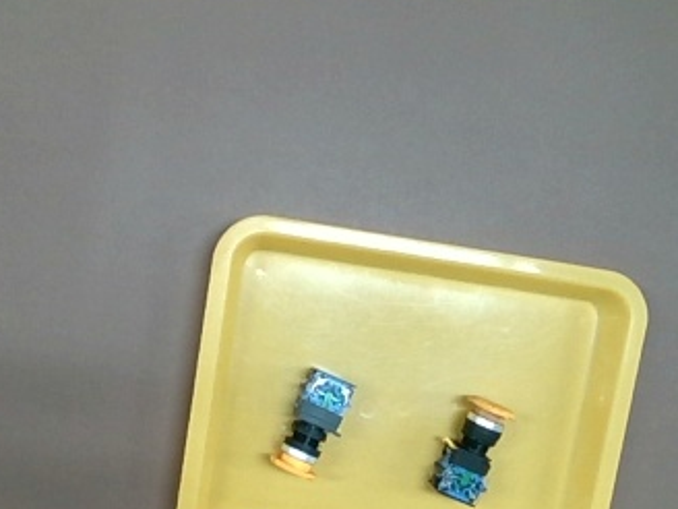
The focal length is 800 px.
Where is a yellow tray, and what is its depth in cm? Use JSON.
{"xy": [426, 323], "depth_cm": 62.4}
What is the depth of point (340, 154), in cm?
60.3
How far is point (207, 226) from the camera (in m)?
0.605
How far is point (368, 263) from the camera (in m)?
0.614
